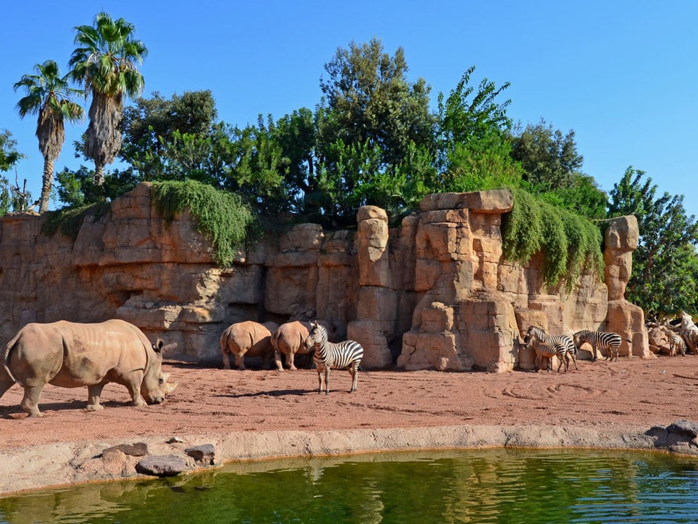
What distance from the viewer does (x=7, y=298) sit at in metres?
25.5

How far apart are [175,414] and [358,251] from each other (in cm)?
989

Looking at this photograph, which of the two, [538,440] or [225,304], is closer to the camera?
[538,440]

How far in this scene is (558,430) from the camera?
10.8 metres

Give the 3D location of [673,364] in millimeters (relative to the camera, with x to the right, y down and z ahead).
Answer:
(9677, 3060, 21098)

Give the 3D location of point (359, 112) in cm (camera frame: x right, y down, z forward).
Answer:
(41, -600, 2822)

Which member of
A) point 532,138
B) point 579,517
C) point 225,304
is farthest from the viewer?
point 532,138

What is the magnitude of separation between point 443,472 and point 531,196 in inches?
554

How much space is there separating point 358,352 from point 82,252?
39.6 feet

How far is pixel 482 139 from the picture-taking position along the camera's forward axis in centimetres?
2717

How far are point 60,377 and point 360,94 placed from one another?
67.4ft

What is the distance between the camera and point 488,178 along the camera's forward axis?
22.4 meters

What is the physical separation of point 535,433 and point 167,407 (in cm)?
637

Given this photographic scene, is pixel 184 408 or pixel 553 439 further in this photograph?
pixel 184 408

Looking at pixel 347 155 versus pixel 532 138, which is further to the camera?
pixel 532 138

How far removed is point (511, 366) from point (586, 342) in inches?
202

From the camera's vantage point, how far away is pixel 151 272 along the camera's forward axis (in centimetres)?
2174

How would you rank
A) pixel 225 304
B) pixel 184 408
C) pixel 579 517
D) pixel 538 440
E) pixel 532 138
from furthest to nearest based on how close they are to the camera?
1. pixel 532 138
2. pixel 225 304
3. pixel 184 408
4. pixel 538 440
5. pixel 579 517

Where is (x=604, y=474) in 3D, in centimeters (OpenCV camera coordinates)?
(322, 268, 893)

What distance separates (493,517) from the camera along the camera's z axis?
281 inches

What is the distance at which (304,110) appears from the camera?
27.7 meters

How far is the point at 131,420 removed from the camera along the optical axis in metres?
11.2

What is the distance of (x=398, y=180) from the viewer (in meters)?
23.8
